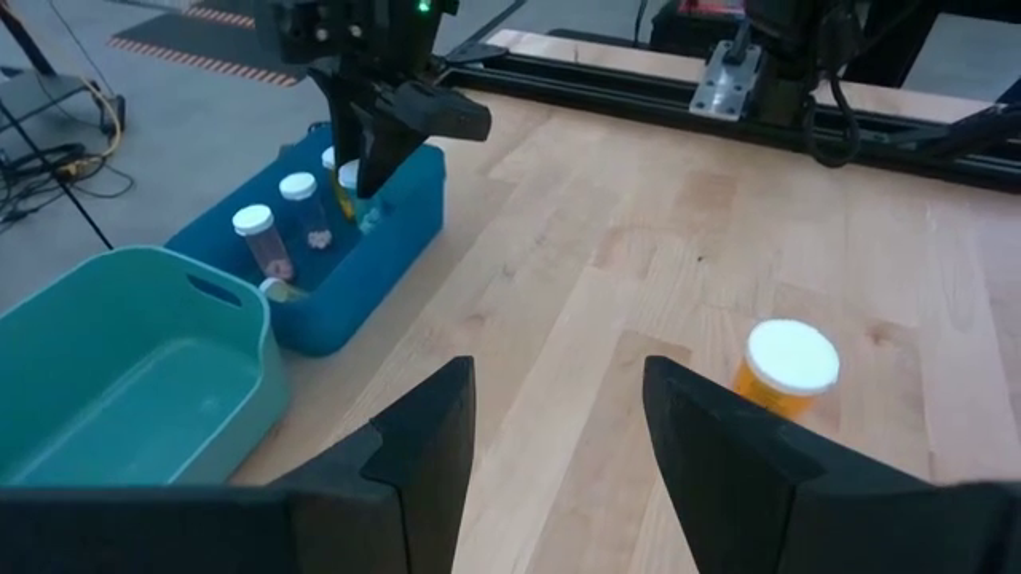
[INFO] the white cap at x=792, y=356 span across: 0.045 m.
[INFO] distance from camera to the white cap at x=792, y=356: 0.266 m.
